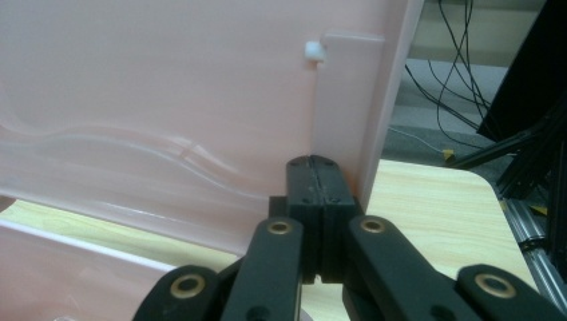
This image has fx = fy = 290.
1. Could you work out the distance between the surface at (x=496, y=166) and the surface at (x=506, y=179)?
16.0 cm
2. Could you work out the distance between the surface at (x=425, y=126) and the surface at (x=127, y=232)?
148.9 cm
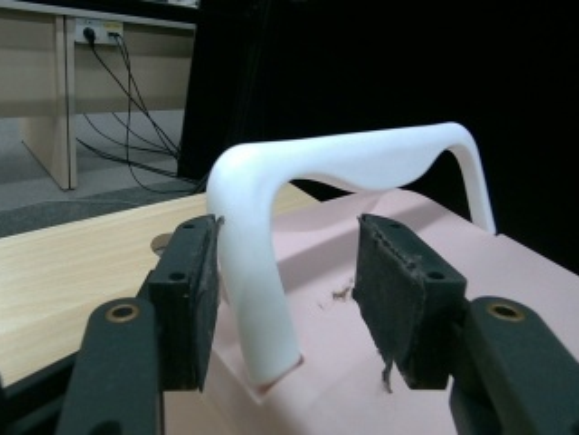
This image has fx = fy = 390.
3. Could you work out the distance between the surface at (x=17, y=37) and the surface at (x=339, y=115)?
104.9 cm
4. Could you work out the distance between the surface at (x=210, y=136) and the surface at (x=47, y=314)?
125.6 cm
